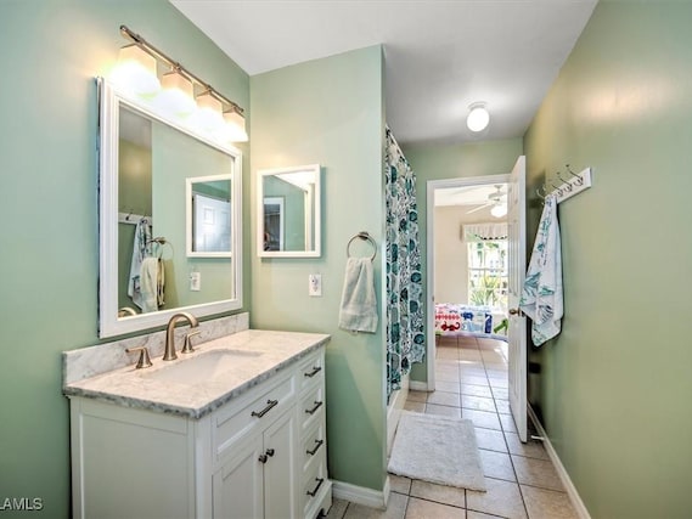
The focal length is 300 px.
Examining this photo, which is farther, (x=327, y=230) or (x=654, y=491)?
(x=327, y=230)

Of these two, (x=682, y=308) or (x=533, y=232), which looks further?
(x=533, y=232)

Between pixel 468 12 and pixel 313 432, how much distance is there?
2168 mm

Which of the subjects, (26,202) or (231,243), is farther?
(231,243)

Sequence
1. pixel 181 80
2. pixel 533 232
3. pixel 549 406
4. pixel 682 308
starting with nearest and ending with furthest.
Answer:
pixel 682 308, pixel 181 80, pixel 549 406, pixel 533 232

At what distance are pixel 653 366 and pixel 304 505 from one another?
1513 mm

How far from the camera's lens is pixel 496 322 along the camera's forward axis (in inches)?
191

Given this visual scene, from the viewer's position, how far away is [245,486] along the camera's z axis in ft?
3.38

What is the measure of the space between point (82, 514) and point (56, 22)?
1.61 meters

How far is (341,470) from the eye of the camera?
67.8 inches

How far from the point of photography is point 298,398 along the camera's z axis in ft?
4.46

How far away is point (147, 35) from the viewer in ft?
4.27

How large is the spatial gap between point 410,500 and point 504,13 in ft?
8.49

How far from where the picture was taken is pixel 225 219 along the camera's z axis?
1702 mm

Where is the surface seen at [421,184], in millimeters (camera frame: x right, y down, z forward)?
(798, -797, 3176)

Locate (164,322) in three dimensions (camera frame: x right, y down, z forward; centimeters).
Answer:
(-80, 28, 134)

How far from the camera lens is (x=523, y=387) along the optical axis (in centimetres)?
218

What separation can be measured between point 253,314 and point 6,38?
1.48m

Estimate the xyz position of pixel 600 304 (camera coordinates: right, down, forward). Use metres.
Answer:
(1.19, 0.21, 1.40)

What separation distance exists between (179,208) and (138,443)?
98 centimetres

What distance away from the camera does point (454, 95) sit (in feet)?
7.22

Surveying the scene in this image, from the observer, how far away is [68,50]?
1.02 m

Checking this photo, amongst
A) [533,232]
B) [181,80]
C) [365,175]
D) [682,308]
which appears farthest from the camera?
[533,232]
